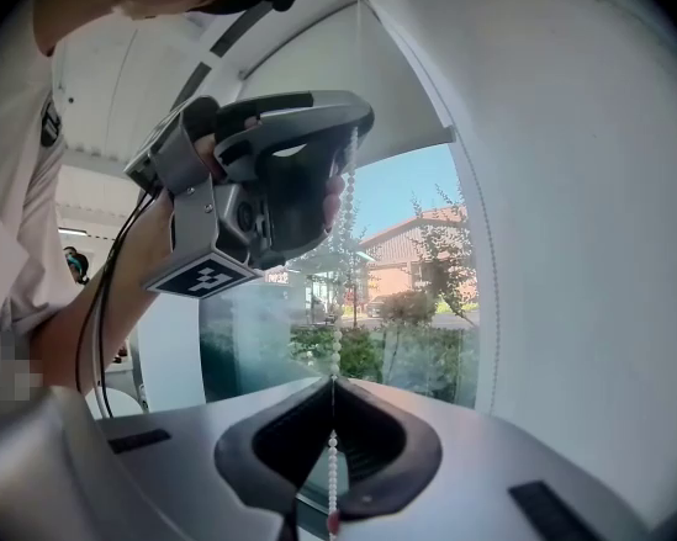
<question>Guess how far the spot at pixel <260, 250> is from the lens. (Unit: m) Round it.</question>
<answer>Approx. 0.13 meters.</answer>
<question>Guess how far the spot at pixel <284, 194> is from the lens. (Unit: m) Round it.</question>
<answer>Approx. 0.13 meters.</answer>
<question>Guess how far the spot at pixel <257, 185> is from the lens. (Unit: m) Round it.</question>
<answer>Approx. 0.13 meters.</answer>
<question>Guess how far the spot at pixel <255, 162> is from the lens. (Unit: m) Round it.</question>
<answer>Approx. 0.11 meters.</answer>
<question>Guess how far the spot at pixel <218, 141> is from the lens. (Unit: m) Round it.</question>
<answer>Approx. 0.10 meters.</answer>
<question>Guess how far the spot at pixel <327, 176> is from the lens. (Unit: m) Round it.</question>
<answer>Approx. 0.13 meters.</answer>
